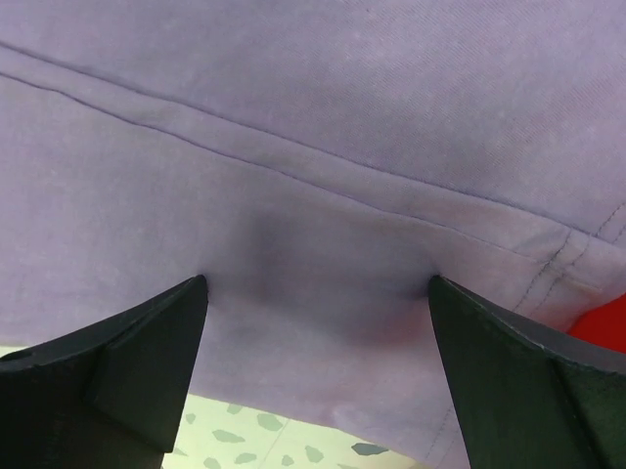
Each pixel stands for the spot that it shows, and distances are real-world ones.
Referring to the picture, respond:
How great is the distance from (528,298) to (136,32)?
0.165 m

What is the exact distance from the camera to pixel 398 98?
0.387 feet

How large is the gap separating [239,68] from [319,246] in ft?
0.216

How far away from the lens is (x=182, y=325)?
4.86 inches

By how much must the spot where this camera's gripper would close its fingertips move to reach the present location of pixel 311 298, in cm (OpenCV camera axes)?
(-0.2, 0.6, 0.7)

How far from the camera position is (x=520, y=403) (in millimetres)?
83

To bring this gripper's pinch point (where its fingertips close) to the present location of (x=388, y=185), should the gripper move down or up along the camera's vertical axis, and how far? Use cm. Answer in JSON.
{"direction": "up", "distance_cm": 3.7}

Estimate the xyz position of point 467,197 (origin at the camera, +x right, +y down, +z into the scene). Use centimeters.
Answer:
(5.1, -1.5, 13.3)

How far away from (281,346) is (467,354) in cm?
8.5

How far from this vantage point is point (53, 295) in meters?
0.159

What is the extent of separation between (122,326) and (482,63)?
0.123 m

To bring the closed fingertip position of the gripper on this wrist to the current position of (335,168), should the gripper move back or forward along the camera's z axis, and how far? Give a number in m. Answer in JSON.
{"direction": "back", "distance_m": 0.020}

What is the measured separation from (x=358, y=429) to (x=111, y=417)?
145 millimetres

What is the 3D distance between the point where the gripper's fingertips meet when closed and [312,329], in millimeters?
26

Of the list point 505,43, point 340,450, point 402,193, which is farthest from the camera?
point 340,450

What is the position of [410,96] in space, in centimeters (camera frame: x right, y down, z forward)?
(2.7, -4.4, 11.8)

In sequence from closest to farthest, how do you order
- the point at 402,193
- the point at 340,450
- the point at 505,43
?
the point at 505,43 → the point at 402,193 → the point at 340,450

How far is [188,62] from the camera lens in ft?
0.375

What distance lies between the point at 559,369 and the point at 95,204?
5.79 inches

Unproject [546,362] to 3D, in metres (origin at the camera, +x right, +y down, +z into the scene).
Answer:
(0.043, 0.024, 0.073)

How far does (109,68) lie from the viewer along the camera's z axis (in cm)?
11.6

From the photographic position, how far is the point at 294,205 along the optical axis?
0.136 meters

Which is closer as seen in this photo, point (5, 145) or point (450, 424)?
point (5, 145)

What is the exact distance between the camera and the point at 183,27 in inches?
4.32

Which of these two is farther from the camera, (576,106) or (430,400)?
(430,400)

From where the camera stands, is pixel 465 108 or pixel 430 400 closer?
pixel 465 108

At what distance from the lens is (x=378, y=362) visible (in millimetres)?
173
